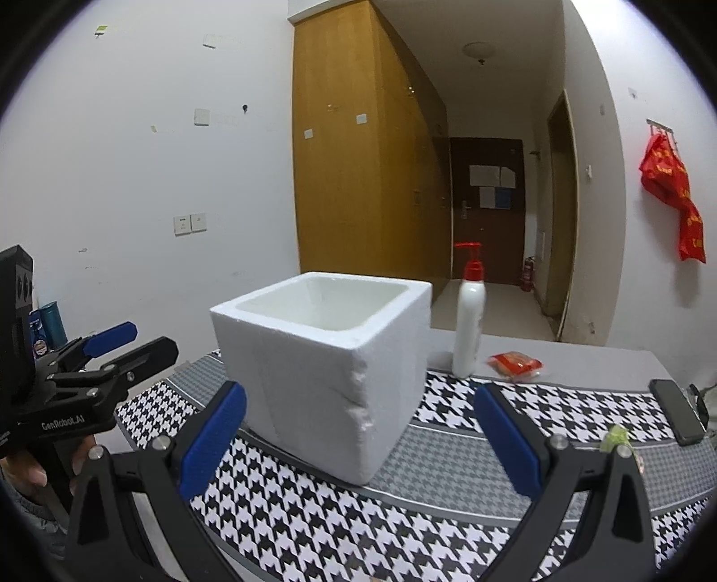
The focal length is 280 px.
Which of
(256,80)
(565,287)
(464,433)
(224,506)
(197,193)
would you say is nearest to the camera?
(224,506)

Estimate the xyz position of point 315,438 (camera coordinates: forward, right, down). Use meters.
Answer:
(0.226, -0.040, 0.121)

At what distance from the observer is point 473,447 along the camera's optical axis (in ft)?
0.855

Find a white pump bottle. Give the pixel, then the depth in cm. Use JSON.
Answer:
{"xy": [468, 326], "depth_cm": 36.1}

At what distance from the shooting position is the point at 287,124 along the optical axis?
1419 millimetres

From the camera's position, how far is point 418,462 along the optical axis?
25.1 cm

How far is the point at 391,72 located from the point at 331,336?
1947 mm

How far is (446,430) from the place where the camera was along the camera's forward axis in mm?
293

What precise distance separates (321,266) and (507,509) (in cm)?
163.8

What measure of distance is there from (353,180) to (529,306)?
7.951ft

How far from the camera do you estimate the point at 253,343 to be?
8.75 inches

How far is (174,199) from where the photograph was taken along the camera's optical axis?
92.8 cm

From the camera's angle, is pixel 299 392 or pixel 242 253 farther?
pixel 242 253

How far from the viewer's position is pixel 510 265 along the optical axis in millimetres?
3369

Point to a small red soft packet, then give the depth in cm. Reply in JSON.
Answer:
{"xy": [516, 364], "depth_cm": 36.8}

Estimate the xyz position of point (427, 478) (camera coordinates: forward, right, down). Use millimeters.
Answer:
(229, 68, 174)

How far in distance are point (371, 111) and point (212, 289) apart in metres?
1.257

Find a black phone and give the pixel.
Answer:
[676, 413]

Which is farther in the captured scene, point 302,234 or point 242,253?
point 302,234

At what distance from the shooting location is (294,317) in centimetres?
34.6
